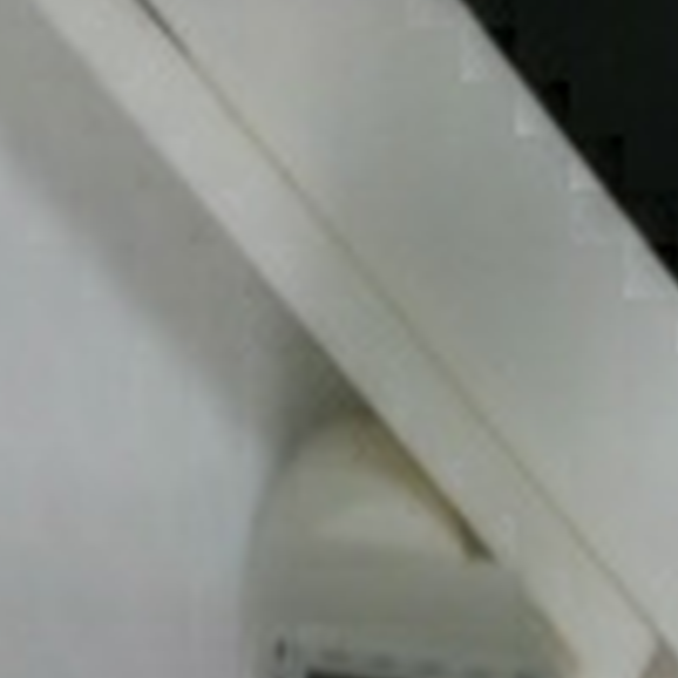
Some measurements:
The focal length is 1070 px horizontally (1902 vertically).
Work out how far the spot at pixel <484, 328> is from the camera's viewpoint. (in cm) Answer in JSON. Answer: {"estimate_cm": 12.4}
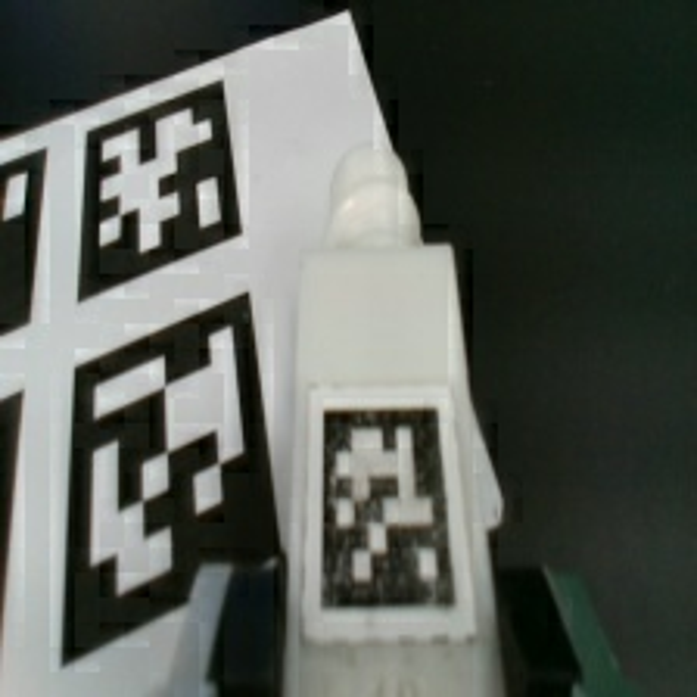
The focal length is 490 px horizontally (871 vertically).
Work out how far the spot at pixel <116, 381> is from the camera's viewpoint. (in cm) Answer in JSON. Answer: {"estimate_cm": 12.9}
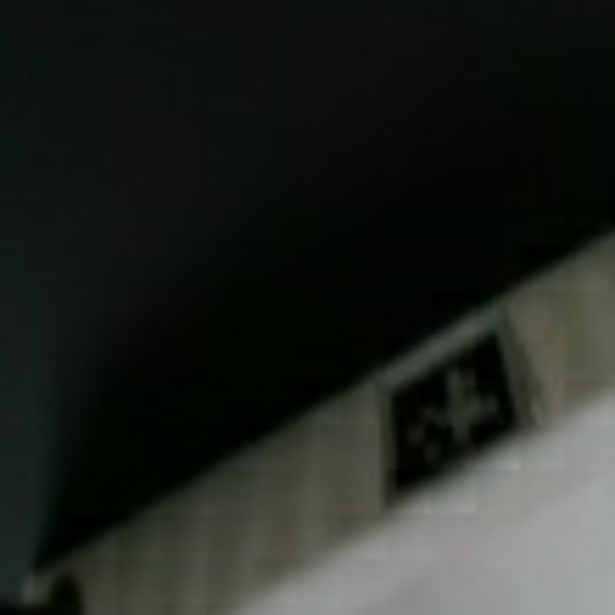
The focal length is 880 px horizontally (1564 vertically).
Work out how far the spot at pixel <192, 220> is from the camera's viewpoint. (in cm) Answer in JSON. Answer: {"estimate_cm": 16.1}
